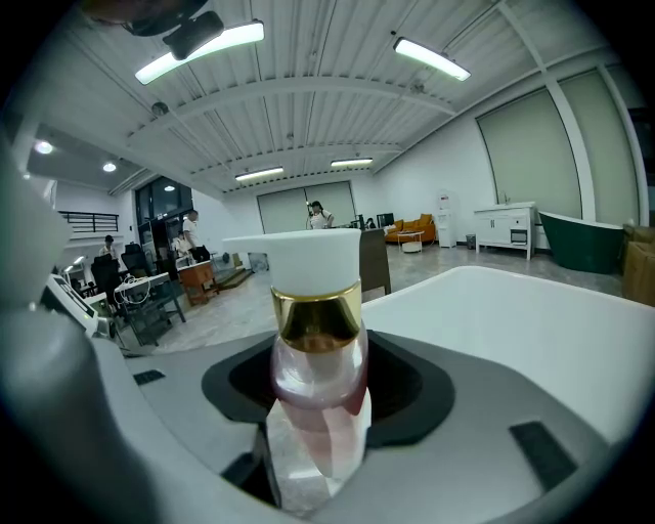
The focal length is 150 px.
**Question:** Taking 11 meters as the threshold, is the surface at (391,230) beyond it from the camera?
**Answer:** no

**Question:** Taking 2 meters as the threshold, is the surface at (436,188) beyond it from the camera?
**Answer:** yes

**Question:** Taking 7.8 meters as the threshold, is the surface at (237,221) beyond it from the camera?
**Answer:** no

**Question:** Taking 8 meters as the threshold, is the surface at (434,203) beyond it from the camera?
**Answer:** no

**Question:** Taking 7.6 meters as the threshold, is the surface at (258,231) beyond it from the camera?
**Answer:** no

